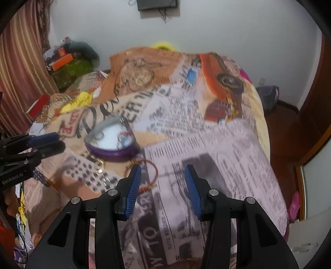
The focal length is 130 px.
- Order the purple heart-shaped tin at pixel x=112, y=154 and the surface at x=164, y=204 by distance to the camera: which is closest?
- the surface at x=164, y=204
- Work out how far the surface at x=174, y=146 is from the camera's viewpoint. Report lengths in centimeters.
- ~24.0 centimeters
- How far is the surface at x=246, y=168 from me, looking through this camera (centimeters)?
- ~18.4 centimeters
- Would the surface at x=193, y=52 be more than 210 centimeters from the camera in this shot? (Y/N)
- N
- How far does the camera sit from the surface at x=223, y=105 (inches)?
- ~12.4 inches
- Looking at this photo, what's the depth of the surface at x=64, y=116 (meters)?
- ~0.341 meters
